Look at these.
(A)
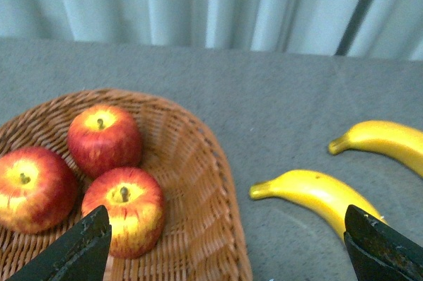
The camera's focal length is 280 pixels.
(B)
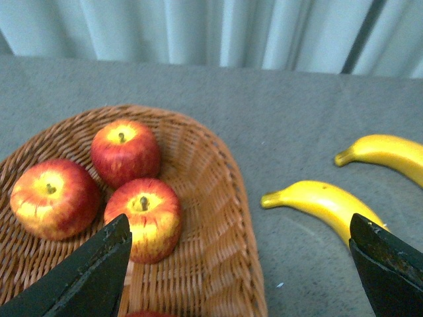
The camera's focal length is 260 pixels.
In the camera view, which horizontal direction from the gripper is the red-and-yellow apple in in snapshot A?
left
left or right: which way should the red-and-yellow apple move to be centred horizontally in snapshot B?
right
